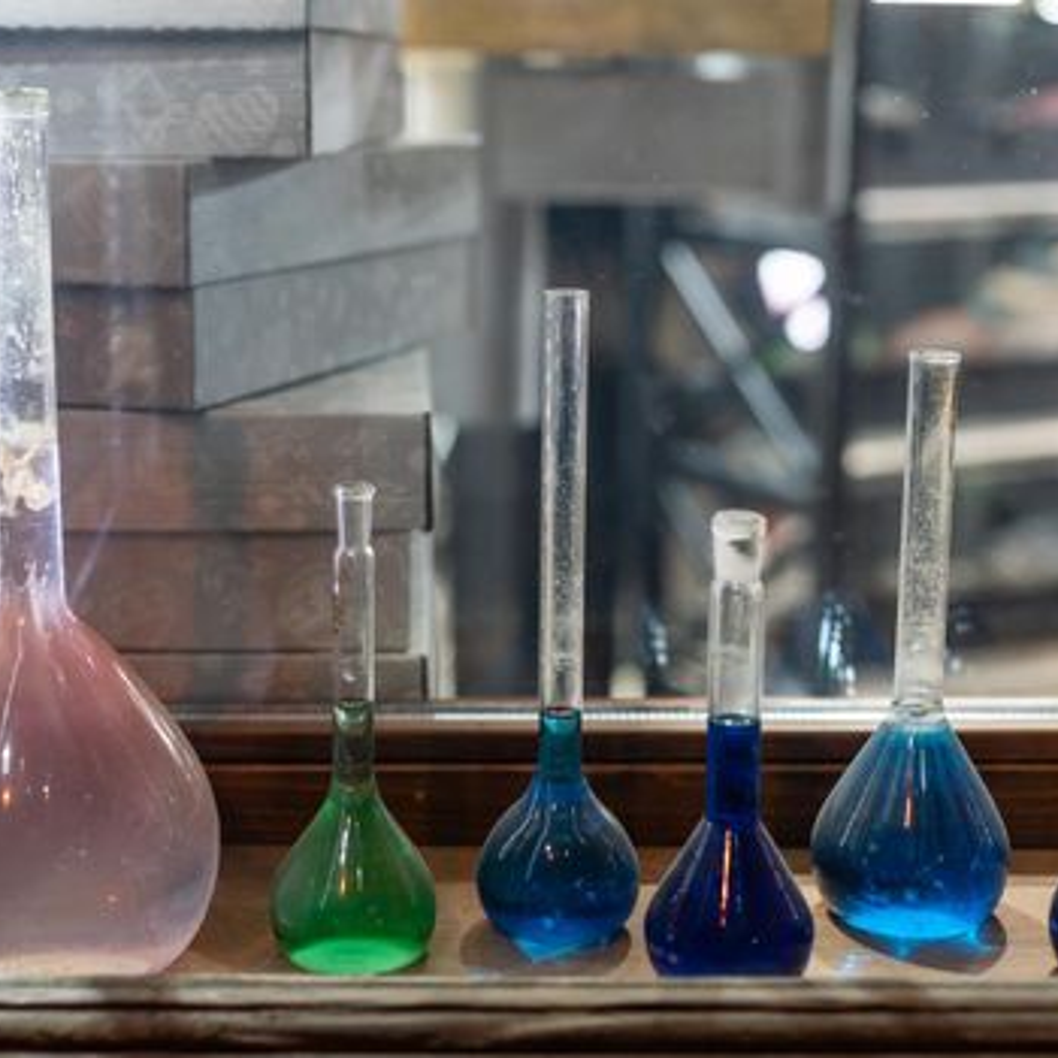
### Which of the blue glass bottle near x=557, y=811 and point x=412, y=161 is at the front, depth-wise?
Closer: the blue glass bottle near x=557, y=811

### Which of the small round flask near x=34, y=696 and point x=315, y=185 is at the front, depth-wise?
Closer: the small round flask near x=34, y=696

### How far away from the viewer does the green liquid flask near x=355, y=826 sit, in millimeters?
Roughly 1118mm.

### how far away is point x=240, y=766 from the camera in this shot
Give it in millimeters.
That's 1227mm.

### Based on this photo, what's the distance between the blue glass bottle near x=557, y=811 and the green liquid flask near x=355, y=826, in millimeters?
approx 72mm

### If I'm looking through this camera, how far away is point x=560, y=578, in millimeters?
The depth is 1143mm.

